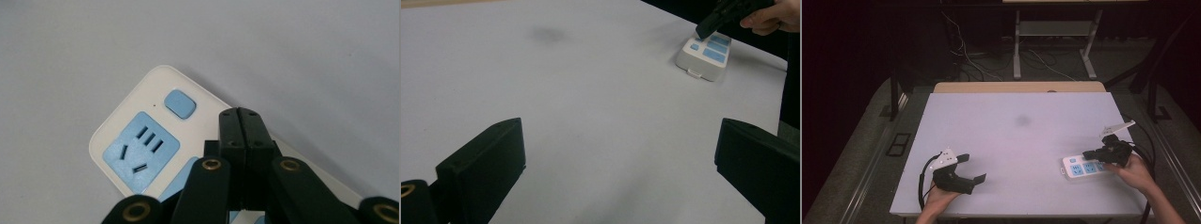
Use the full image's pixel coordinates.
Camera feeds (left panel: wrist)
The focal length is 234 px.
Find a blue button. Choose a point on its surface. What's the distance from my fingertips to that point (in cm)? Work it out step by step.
Where the fingertips would meet: pixel (231, 122), depth ≈ 11.2 cm
Blue button: pixel (179, 104), depth ≈ 12.9 cm
Ahead = object depth - fingertip depth = 12.9 - 11.2 = 1.7 cm
Right of the fingertips ≈ -2.7 cm
Down from the fingertips ≈ -0.9 cm
Straight-line distance = √(ahead² + right² + down²) = √(1.7² + (-2.7)² + (-0.9)²) = 3.3 cm
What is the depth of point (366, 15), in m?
0.157
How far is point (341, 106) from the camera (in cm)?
14.1
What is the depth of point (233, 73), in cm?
16.4
